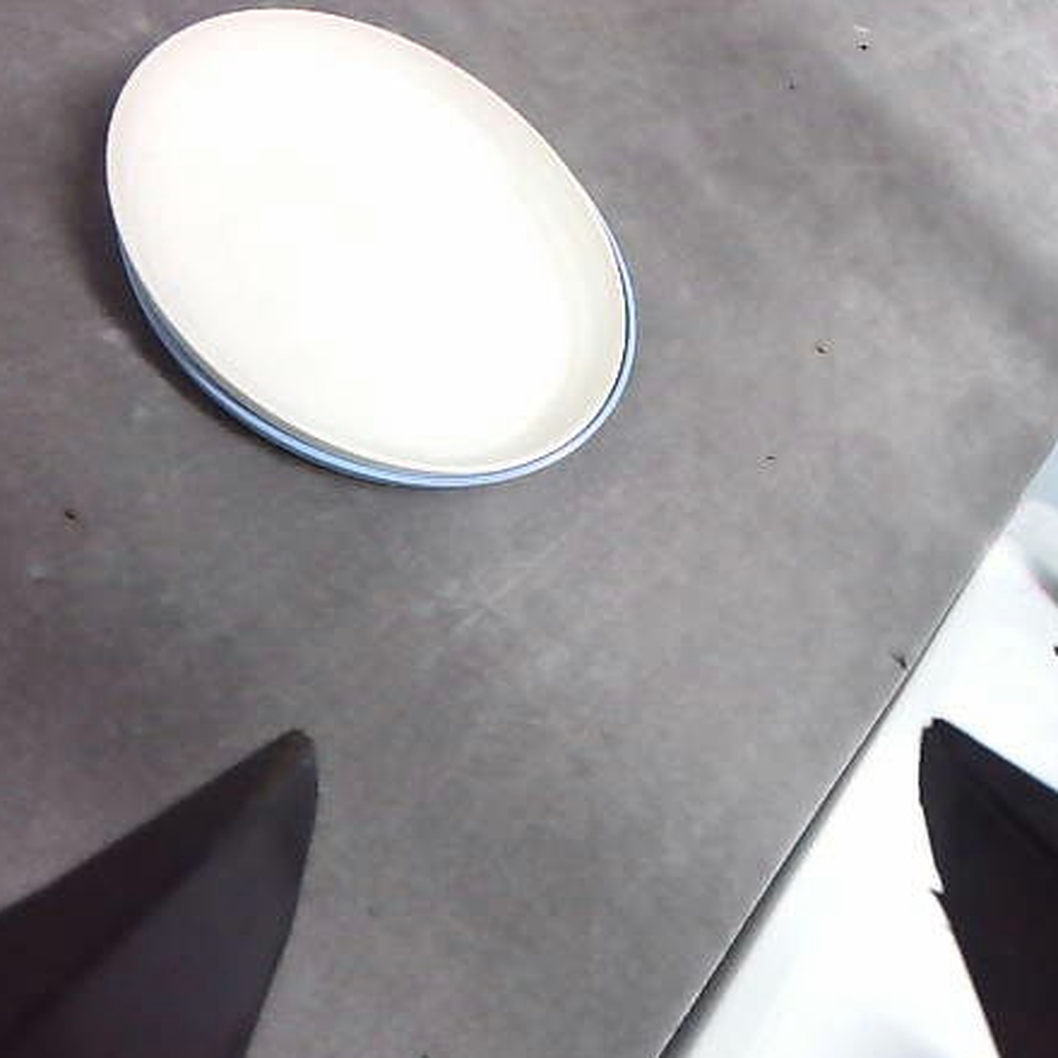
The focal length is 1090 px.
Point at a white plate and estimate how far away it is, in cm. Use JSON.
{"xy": [361, 241], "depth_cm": 44.1}
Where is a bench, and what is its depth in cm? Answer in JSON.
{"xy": [559, 640], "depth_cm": 40.5}
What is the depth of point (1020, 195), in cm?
70.2
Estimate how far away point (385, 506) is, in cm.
39.6
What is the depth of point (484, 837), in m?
0.359
